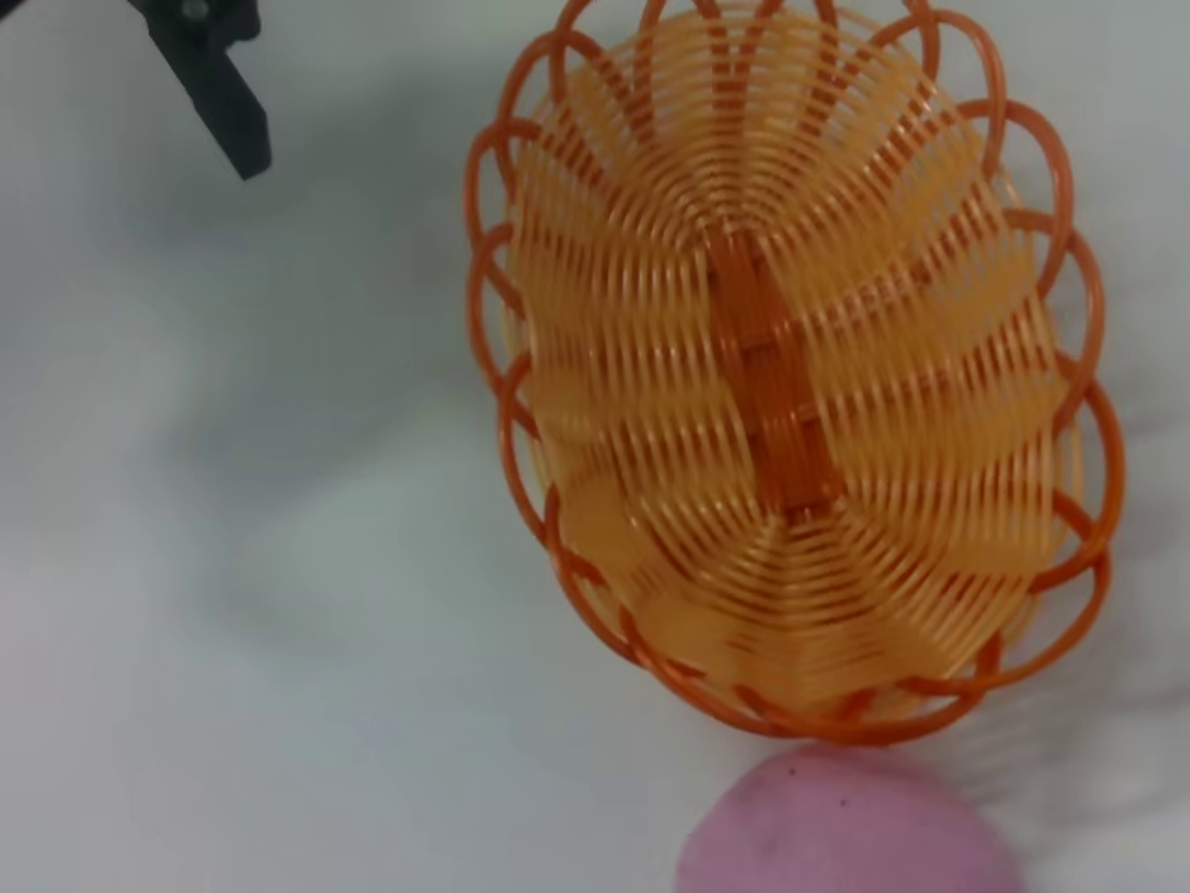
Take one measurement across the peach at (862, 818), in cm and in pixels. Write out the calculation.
True size ≈ 4.7 cm
Opposite edges: (703, 818), (984, 818)
Size in the image = 984 - 703 = 281 px
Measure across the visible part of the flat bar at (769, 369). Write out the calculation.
True size ≈ 1.9 cm
Opposite edges: (725, 382), (806, 360)
Size in the image = √((806 - 725)² + (382 - 360)²) = 84 px
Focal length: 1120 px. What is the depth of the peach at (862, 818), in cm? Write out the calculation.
Depth = focal length · true size / size in the image = 1120 · 4.7 / 281 = 18.7 cm
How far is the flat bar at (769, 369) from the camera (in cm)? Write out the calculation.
Depth = focal length · true size / size in the image = 1120 · 1.9 / 84 = 25.3 cm
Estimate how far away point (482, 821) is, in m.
0.237
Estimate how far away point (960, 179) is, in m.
0.246
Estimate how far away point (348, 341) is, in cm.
28.2
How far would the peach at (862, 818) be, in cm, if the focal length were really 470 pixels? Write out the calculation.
Depth = focal length · true size / size in the image = 470 · 4.7 / 281 = 7.9 cm
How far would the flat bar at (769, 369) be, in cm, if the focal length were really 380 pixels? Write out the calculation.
Depth = focal length · true size / size in the image = 380 · 1.9 / 84 = 8.6 cm
